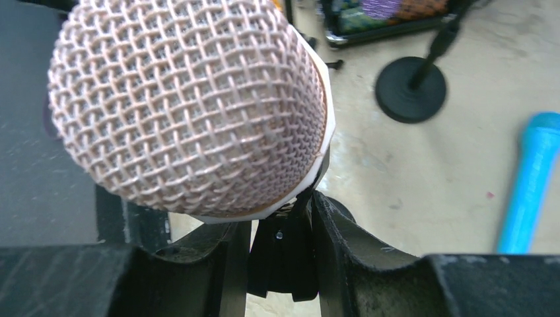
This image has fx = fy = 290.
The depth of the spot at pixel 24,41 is 53.8 cm.
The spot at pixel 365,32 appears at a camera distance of 44.4 cm.
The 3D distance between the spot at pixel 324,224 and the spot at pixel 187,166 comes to 5.0 cm.
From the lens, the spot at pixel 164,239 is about 42.9 cm away.
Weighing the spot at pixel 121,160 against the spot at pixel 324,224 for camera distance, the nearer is the spot at pixel 121,160.
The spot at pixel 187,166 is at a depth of 6.4 cm.
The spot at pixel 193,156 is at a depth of 6.3 cm.
